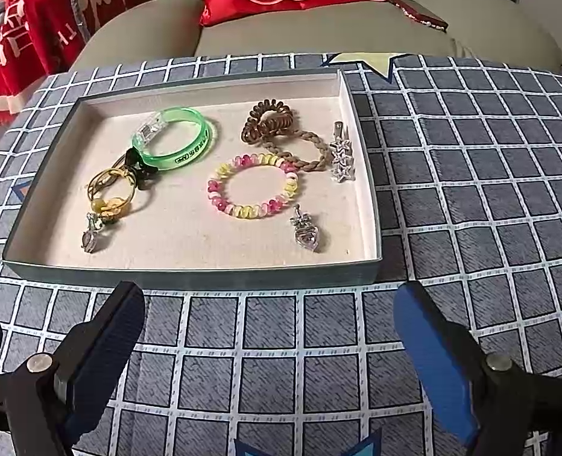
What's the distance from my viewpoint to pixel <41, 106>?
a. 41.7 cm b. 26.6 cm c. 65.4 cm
a. 41.7 cm
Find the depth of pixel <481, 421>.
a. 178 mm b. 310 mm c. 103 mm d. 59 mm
d. 59 mm
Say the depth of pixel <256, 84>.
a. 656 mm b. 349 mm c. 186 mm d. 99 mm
b. 349 mm
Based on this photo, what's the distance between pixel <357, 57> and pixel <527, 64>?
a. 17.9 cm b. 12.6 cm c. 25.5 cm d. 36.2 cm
d. 36.2 cm
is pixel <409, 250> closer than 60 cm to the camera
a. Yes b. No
a. Yes
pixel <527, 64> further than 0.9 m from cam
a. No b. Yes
a. No
